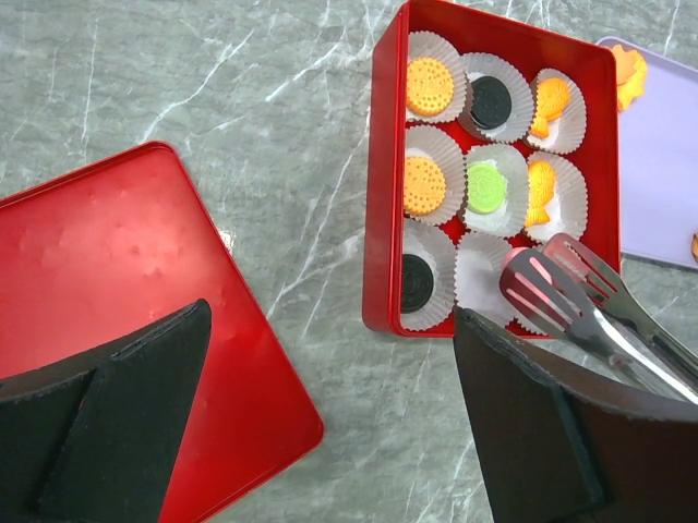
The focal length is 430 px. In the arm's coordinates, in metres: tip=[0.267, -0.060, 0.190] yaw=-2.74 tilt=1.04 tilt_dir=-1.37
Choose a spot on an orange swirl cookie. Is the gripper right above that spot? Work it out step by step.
Orange swirl cookie: at (430, 81)
Going straight down, the gripper lands at: (264, 316)
Offset right in the picture ≈ 0.129 m
Offset up in the picture ≈ 0.198 m
Picture right, in the arm's axes = (cos(yaw), sin(yaw)) = (cos(-2.74), sin(-2.74)) = (-0.920, -0.391)
Picture up, in the arm's axes = (-sin(yaw), cos(yaw)) = (0.391, -0.920)
Move = offset right * picture right + offset up * picture up = 0.129 * (-0.920, -0.391) + 0.198 * (0.391, -0.920) = (-0.041, -0.233) m
New position = tip + move = (0.267, -0.060) + (-0.041, -0.233) = (0.226, -0.293) m
Length of the move = sqrt((-0.041)^2 + (-0.233)^2) = 0.237 m
Lined up (within 0.02 m)? 0.237 >= 0.02, so no
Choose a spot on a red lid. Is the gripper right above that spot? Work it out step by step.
Red lid: at (110, 245)
Going straight down, the gripper lands at: (264, 316)
Offset right in the picture ≈ -0.105 m
Offset up in the picture ≈ 0.047 m
Picture right, in the arm's axes = (cos(yaw), sin(yaw)) = (cos(-2.74), sin(-2.74)) = (-0.920, -0.391)
Picture up, in the arm's axes = (-sin(yaw), cos(yaw)) = (0.391, -0.920)
Move = offset right * picture right + offset up * picture up = -0.105 * (-0.920, -0.391) + 0.047 * (0.391, -0.920) = (0.115, -0.002) m
New position = tip + move = (0.267, -0.060) + (0.115, -0.002) = (0.382, -0.062) m
Length of the move = sqrt(0.115^2 + (-0.002)^2) = 0.115 m
Lined up (within 0.02 m)? 0.115 >= 0.02, so no
